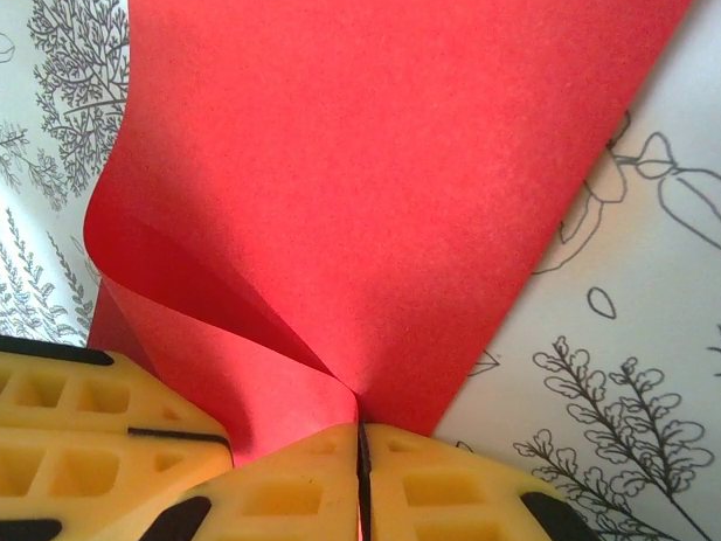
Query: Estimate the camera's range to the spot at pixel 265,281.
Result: 0.094 m
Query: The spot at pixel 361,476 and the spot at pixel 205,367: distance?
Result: 0.048 m
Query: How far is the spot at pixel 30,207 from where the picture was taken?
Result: 0.150 m
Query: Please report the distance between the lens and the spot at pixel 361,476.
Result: 0.080 m
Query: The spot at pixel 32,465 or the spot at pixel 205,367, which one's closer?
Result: the spot at pixel 32,465
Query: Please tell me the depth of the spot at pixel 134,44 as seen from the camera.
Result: 0.095 m
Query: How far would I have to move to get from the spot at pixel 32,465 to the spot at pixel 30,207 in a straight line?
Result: 0.100 m
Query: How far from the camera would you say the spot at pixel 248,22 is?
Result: 0.077 m
